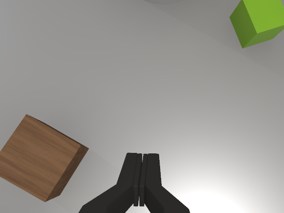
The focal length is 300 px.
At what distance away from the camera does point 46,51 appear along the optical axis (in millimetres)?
212

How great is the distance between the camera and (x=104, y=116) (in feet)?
0.671

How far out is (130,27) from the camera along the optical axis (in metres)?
0.218

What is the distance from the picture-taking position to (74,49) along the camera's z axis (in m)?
0.213

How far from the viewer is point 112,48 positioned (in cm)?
21.4

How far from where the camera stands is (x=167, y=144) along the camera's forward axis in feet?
0.665

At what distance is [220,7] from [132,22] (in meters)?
0.069

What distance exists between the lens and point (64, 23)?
21.6 centimetres

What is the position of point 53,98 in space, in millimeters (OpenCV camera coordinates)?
(-59, -6, 206)

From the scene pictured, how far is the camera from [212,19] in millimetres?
222

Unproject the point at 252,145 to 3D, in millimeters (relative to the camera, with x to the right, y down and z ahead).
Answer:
(79, 28, 205)

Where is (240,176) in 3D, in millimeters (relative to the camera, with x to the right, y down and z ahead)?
(68, 49, 200)

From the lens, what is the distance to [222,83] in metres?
0.213
